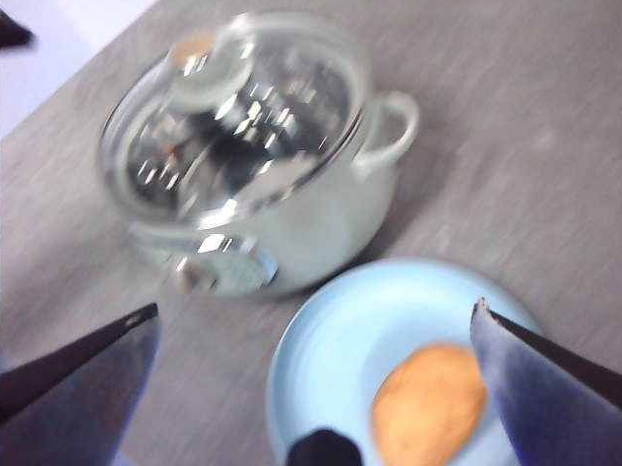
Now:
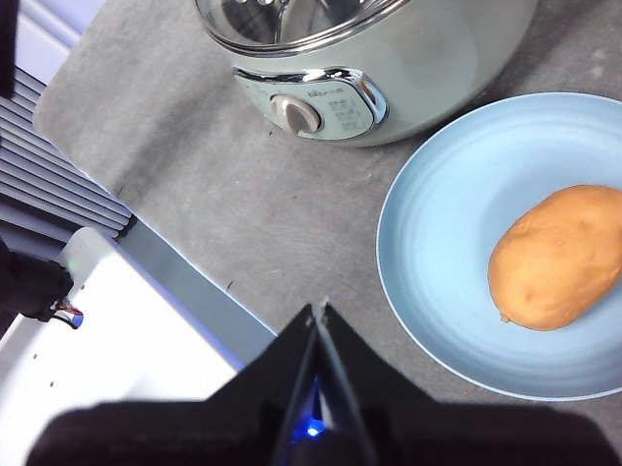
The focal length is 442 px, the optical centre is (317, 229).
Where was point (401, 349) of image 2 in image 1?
out of view
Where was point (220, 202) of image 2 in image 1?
hidden
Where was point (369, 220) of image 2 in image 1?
[261, 371]
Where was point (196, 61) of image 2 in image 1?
[93, 205]
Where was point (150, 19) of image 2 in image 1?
[47, 160]
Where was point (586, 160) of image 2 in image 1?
[440, 317]
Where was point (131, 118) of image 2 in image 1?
[13, 258]
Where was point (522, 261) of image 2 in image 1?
[395, 414]
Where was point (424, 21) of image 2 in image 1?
[306, 206]
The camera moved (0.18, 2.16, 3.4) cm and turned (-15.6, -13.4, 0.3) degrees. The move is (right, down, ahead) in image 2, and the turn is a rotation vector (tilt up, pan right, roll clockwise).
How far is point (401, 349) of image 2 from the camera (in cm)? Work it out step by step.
Same point in image 1: out of view, so can't triangulate
Estimated depth ≈ 31.5 cm
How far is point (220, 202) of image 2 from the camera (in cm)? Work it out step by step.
Same point in image 1: hidden, so can't triangulate
Estimated depth ≈ 44.5 cm
